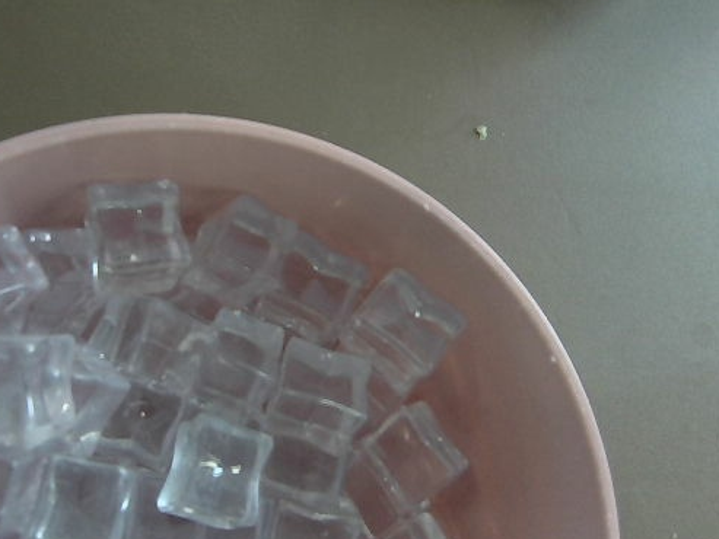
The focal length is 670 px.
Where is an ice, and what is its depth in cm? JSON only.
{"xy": [212, 482], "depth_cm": 17.5}
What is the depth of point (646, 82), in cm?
29.9
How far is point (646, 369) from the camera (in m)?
0.283
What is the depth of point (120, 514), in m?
0.171
